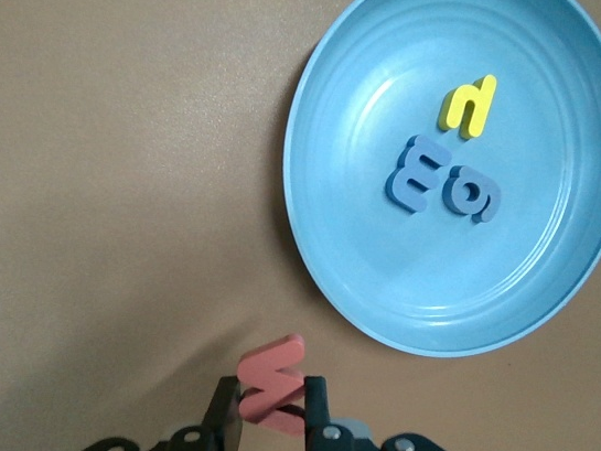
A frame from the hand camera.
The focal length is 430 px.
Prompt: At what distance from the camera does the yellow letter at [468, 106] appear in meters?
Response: 0.230 m

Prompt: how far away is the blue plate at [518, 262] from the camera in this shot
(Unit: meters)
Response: 0.250 m

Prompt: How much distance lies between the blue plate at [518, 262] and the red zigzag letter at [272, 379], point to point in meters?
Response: 0.177 m

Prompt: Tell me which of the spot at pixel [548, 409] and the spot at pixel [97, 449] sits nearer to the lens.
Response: the spot at pixel [97, 449]

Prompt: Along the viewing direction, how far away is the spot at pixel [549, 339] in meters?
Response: 0.271 m

